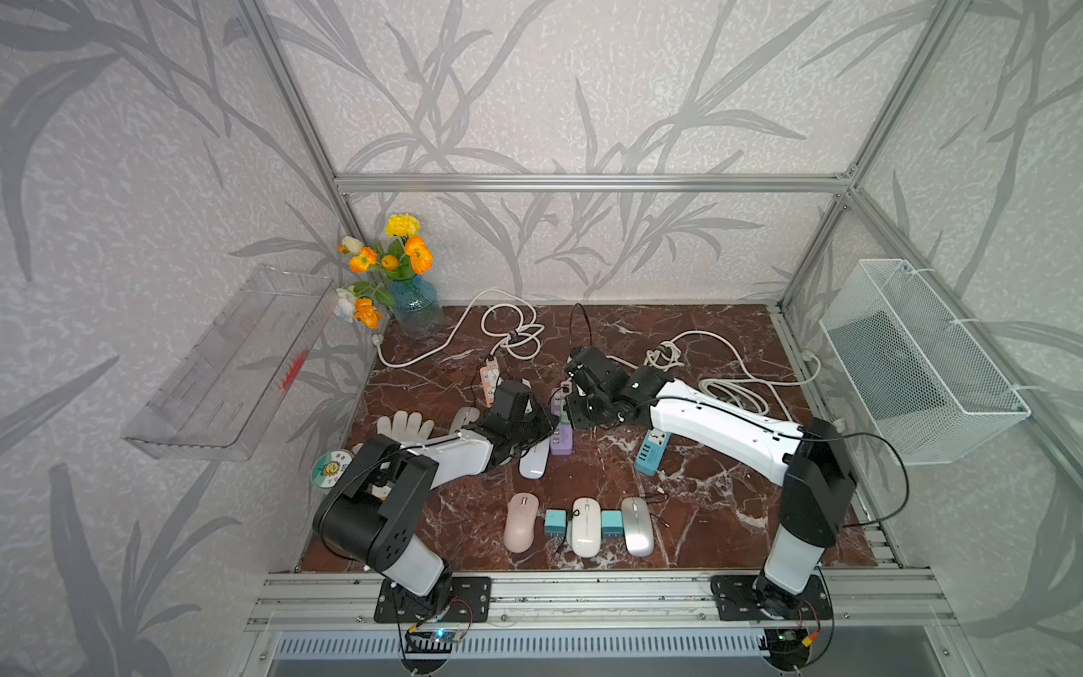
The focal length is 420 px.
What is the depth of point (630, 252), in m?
1.145
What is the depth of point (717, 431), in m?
0.514
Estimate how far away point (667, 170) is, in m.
0.965
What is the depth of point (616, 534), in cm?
80.7
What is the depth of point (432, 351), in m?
1.123
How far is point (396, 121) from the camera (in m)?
0.873
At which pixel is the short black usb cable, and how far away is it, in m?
(659, 489), 0.884 m
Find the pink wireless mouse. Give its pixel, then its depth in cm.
(522, 508), 82.8 cm
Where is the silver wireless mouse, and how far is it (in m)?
(637, 516), 0.827 m
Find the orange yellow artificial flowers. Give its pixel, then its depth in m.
(404, 254), 0.808 m
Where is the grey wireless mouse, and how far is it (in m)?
(464, 414), 0.975 m
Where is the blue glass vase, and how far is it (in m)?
(419, 313), 1.085 m
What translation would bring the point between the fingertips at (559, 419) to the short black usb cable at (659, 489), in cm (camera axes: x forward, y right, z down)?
-4.6, 21.3, 14.0
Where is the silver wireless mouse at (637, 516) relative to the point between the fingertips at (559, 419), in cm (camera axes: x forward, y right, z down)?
-10.3, 15.6, 17.3
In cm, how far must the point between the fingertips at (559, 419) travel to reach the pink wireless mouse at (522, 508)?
20.1
